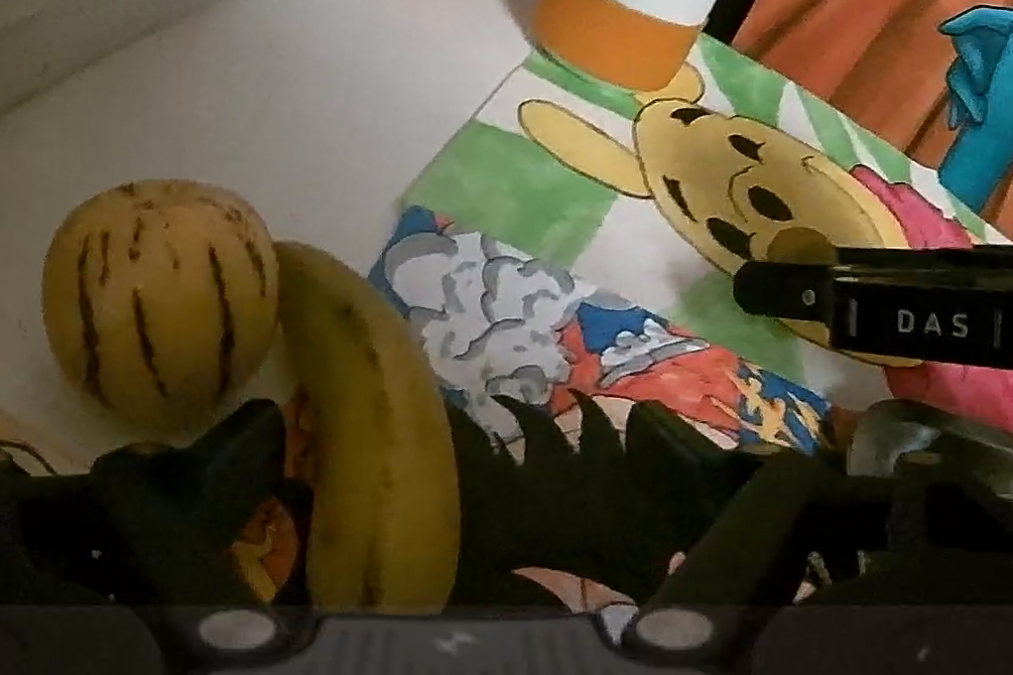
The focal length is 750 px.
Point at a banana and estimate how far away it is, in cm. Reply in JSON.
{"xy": [384, 531], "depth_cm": 12.7}
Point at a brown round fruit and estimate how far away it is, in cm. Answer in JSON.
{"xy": [159, 290], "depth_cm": 12.7}
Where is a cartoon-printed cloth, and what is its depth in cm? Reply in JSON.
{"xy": [647, 194], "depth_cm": 29.2}
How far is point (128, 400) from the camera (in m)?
0.131
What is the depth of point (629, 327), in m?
0.228
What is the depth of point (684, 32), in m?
0.330
